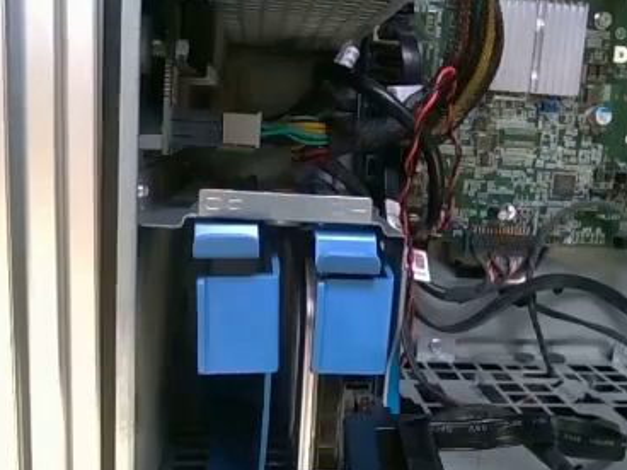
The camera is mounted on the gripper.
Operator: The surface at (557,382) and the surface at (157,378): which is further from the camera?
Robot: The surface at (557,382)
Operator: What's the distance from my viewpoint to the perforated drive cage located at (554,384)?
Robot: 12.2 inches
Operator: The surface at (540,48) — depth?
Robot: 11.8 inches
